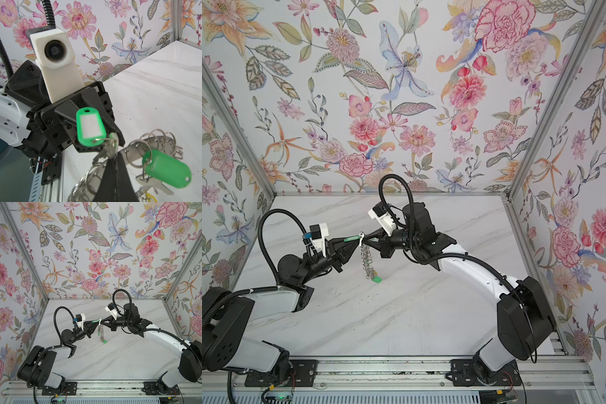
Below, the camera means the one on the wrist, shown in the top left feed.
<question>What depth would a depth sensor at the camera report for the key at column 112, row 148, in mm? Reply in plain English.</question>
<answer>Approximately 91 mm.</answer>
<question>What depth would a depth sensor at the camera report for the spot at column 3, row 186, in mm? Reply in plain English.</question>
<answer>Approximately 513 mm.</answer>
<question>What depth would a depth sensor at the camera report for the spot at column 166, row 15, in mm? Reply in plain English.</question>
<answer>Approximately 533 mm.</answer>
<question>What depth would a depth sensor at the camera report for the spot at column 159, row 22, in mm? Reply in plain English.</question>
<answer>Approximately 548 mm.</answer>
<question>What depth would a depth sensor at the camera report for the spot at column 109, row 119, in mm? Reply in plain English.</question>
<answer>Approximately 114 mm.</answer>
<question>What depth would a depth sensor at the camera report for the spot at column 165, row 100, in mm? Reply in plain English.</question>
<answer>Approximately 388 mm.</answer>
<question>Give me the depth of the spot at column 25, row 171. [mm] Reply in plain English.</question>
<answer>About 505 mm from the camera.</answer>
<question>How far is the spot at column 114, row 138 from me, looking through this camera, in mm? Reply in plain English.</question>
<answer>97 mm from the camera.</answer>
